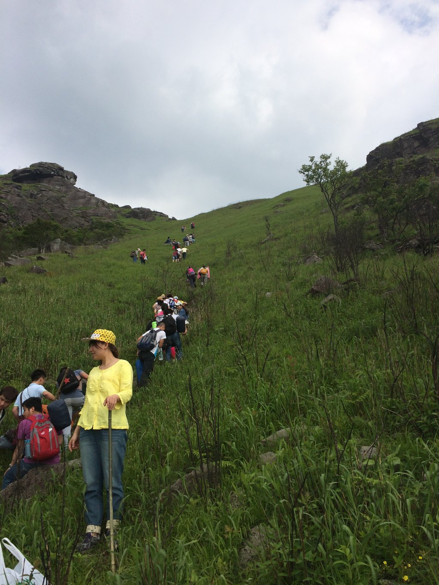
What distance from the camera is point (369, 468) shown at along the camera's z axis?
240 cm

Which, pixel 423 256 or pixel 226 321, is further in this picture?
pixel 423 256

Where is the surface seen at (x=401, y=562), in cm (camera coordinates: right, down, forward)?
(105, 156, 174)

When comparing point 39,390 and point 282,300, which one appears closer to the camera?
point 39,390

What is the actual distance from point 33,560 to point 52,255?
89.5ft

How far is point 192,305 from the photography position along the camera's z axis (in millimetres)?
11781

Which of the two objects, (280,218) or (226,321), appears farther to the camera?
(280,218)

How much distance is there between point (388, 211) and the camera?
15609 mm

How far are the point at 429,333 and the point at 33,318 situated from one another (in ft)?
33.0

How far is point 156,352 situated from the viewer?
6.85 meters

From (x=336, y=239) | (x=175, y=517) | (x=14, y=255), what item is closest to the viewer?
(x=175, y=517)

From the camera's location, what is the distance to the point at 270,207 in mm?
42781

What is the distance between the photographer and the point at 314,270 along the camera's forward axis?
12.0 meters

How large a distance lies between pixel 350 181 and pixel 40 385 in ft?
85.5

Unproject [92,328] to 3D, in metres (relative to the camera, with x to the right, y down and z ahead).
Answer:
(-3.80, 1.08, 9.02)

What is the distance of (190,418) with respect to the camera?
395 cm

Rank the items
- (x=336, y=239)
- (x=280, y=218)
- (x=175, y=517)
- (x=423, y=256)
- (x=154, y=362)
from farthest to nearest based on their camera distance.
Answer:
(x=280, y=218), (x=336, y=239), (x=423, y=256), (x=154, y=362), (x=175, y=517)

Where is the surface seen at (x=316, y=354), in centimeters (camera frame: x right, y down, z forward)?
(142, 91, 441)

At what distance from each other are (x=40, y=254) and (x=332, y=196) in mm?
22893

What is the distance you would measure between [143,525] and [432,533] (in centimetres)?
218

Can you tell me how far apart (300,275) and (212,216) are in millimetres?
45986

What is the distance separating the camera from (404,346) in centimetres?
430

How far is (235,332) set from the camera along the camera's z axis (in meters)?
7.53
